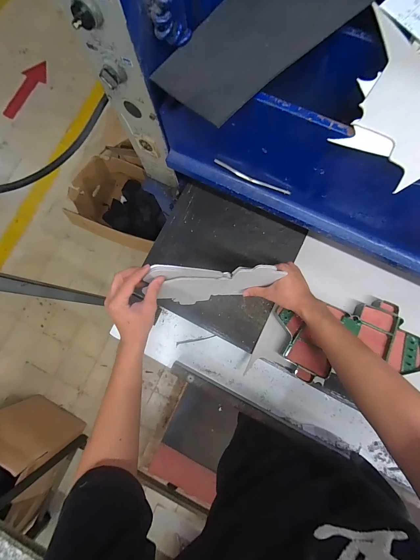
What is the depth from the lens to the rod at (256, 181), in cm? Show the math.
Edge pixels: (213, 162), (288, 195)
Real span across the line of sight ≈ 14.6 cm
Apparent span = √((288 - 213)² + (195 - 162)²) = 82 px
Focal length ≈ 260 px
Depth = focal length · real span / apparent span = 260 · 14.6 / 82 = 46.3 cm
